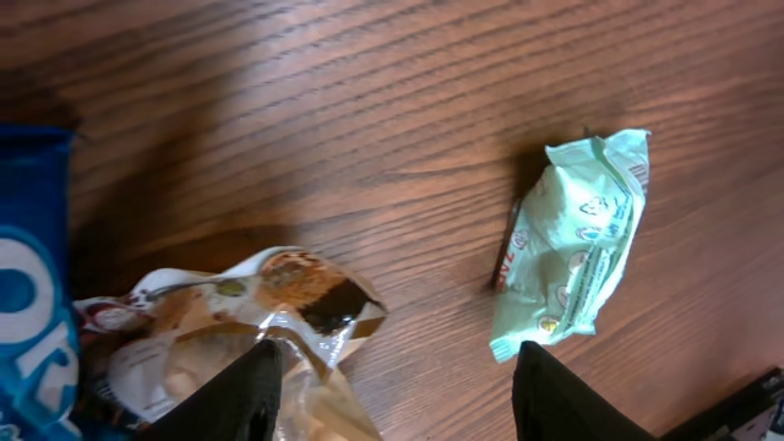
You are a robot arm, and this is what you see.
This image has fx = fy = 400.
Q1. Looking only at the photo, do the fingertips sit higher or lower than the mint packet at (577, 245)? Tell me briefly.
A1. In the photo, the fingertips appear lower than the mint packet at (577, 245).

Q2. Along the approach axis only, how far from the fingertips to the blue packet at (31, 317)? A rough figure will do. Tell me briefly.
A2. 15 mm from the fingertips.

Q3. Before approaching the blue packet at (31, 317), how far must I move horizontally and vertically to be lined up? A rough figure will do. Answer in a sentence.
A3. Adjust 100 mm to the left and 0 mm up.

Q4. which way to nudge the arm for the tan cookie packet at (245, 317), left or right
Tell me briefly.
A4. The tan cookie packet at (245, 317)? left.

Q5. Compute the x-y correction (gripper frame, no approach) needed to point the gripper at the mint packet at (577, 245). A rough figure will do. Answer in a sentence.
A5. The alignment correction needed for the mint packet at (577, 245) in gripper coordinates is 88 mm to the right and 21 mm down.

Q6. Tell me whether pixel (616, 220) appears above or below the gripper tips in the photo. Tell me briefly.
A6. Pixel (616, 220) appears above the gripper tips in the photo.

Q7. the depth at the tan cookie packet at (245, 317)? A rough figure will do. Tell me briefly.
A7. About 119 mm from the camera.

